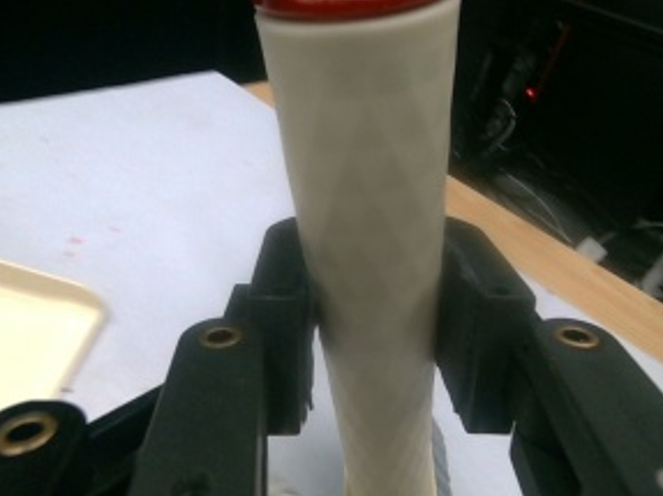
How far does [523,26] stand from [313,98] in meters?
1.772

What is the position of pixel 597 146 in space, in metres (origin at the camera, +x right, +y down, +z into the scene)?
(0.845, -0.323, 1.592)

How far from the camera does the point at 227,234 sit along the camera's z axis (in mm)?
325

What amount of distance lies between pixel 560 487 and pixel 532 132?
192.2 centimetres

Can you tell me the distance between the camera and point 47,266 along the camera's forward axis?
10.86 inches

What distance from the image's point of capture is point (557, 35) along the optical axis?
1.625 metres

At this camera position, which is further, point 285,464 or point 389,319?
point 285,464

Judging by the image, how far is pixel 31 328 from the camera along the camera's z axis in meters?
0.243

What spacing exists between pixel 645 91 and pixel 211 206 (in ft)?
4.979

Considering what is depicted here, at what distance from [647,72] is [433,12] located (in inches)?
66.22

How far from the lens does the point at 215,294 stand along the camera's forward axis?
0.928ft

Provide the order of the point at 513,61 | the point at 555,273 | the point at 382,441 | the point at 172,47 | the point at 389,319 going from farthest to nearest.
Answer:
the point at 513,61
the point at 172,47
the point at 555,273
the point at 382,441
the point at 389,319

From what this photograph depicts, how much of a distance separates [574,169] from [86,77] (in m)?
1.477

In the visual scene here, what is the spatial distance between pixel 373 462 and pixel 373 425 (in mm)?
19

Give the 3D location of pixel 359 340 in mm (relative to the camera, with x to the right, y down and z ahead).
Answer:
(5, 17, 90)

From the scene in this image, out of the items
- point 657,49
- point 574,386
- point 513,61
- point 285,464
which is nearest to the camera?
point 574,386

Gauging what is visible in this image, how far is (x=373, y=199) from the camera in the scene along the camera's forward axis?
73 mm

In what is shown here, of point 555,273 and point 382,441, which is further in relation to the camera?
point 555,273

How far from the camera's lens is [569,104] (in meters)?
1.653

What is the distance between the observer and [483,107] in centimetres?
164.9

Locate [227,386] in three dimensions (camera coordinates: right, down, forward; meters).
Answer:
(-0.013, 0.017, 0.063)

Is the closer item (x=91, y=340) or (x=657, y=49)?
(x=91, y=340)

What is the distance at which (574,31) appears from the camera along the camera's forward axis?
5.202 feet
